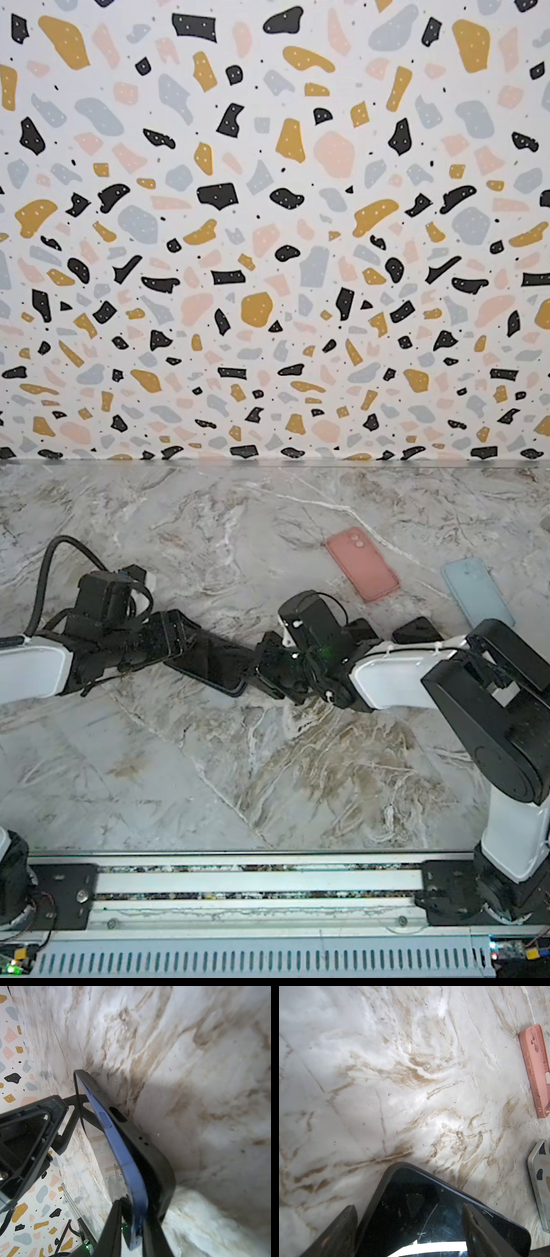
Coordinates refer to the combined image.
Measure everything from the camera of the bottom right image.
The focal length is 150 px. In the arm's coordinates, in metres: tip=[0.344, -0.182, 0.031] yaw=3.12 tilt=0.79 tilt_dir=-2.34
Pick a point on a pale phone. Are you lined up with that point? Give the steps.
Pale phone: pixel (540, 1185)
Spot straight below the gripper: (400, 1210)
Gap right in the image ≈ 0.258 m
Gap up in the image ≈ -0.022 m, ignoring height (the point only appears above the landing spot because of the viewpoint)
Image right, in the arm's axes = (cos(yaw), sin(yaw)) = (cos(3.12), sin(3.12)) = (-1.000, 0.022)
Image up, in the arm's axes = (-sin(yaw), cos(yaw)) = (-0.022, -1.000)
Move = gap right × image right + gap up × image up = 0.258 × (-1.000, 0.022) + (-0.022) × (-0.022, -1.000) = (-0.258, 0.028) m
New position = tip + move = (0.344, -0.182) + (-0.258, 0.028) = (0.086, -0.154) m
Length of the move = √((-0.258)² + 0.028²) = 0.260 m
Lined up (within 0.02 m)? 0.260 ≥ 0.02, so no
